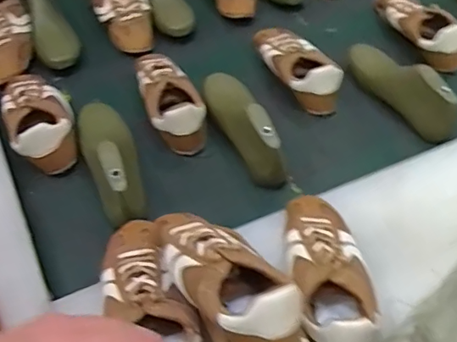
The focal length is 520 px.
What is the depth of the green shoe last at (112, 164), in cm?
83.5
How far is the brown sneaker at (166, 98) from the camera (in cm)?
92.5
